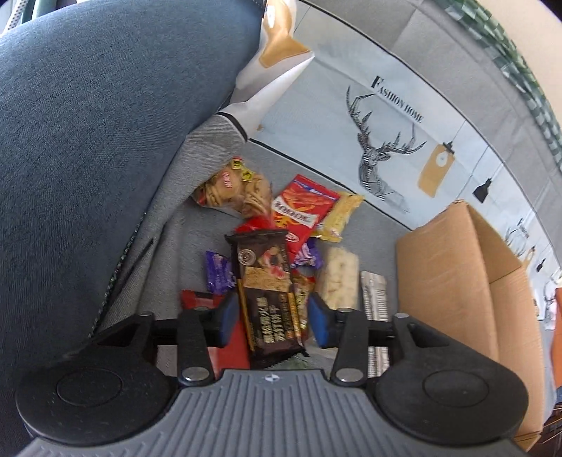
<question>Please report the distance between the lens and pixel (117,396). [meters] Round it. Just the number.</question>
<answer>0.05</answer>
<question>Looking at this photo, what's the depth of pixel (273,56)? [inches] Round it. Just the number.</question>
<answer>9</answer>
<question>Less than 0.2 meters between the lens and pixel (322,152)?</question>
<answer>No</answer>
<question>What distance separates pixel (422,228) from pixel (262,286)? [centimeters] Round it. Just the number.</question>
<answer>26</answer>
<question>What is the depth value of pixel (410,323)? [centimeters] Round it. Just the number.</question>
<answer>9</answer>
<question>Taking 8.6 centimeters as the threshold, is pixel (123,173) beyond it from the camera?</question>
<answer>Yes</answer>
